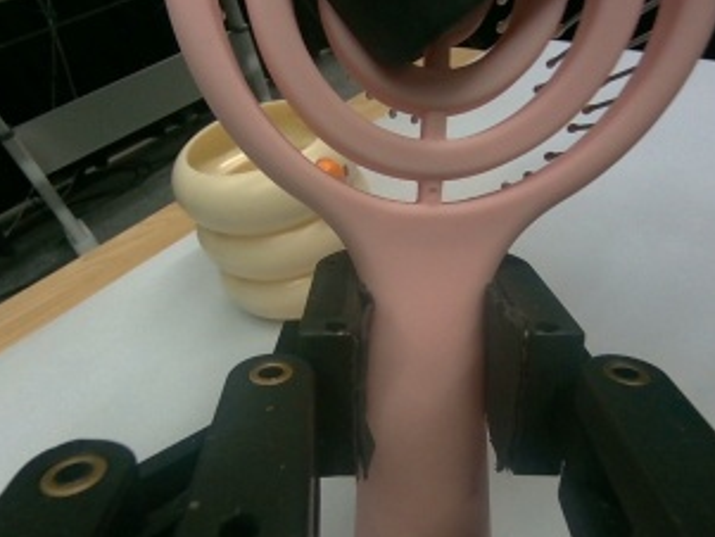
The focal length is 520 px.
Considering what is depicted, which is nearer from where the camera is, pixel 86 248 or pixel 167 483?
pixel 167 483

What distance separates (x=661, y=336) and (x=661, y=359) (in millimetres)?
15

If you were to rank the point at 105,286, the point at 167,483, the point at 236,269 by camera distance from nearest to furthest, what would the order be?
the point at 167,483
the point at 236,269
the point at 105,286

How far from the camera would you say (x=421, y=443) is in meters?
0.087

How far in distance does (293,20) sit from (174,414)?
9.68 inches

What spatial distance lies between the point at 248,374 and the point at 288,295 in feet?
0.714

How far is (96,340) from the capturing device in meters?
0.334

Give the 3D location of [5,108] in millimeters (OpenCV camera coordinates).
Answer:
(-1042, -476, 1553)

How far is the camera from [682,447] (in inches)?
2.18

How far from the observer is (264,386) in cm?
6.9

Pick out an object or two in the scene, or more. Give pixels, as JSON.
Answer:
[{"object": "small orange bead", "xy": [326, 167]}]

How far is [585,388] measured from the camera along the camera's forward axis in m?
0.067

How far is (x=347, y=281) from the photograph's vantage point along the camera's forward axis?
9.4 cm

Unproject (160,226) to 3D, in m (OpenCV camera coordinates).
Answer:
(-0.172, -0.036, 0.455)

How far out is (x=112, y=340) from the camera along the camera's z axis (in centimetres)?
33.0

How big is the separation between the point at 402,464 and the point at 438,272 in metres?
0.033

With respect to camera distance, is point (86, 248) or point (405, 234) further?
point (86, 248)

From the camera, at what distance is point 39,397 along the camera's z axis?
306 mm
